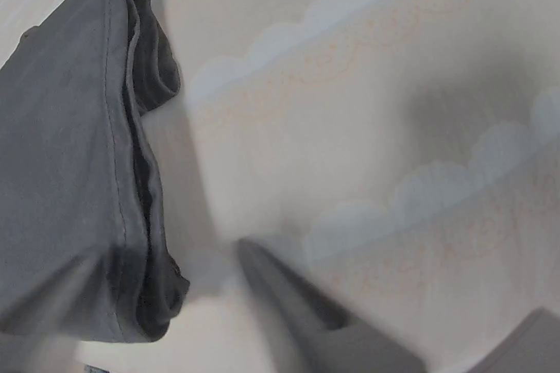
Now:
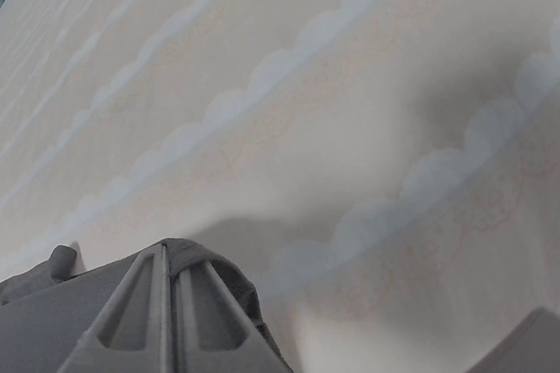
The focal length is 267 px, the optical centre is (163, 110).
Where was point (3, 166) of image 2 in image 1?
out of view
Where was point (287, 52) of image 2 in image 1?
out of view
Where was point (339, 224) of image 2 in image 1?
out of view
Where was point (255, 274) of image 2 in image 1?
out of view
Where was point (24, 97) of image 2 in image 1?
out of view
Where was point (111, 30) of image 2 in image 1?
out of view
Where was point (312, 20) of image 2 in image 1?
out of view
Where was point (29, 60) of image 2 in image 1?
out of view
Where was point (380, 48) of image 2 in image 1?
out of view
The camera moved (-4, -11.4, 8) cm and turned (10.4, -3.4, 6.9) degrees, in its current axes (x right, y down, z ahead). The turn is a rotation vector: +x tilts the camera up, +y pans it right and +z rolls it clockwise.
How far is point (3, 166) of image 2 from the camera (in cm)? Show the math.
Match in image 1: out of view, so can't triangulate
Estimated depth: about 31.4 cm
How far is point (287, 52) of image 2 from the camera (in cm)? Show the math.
Match in image 1: out of view, so can't triangulate
Estimated depth: about 11.6 cm
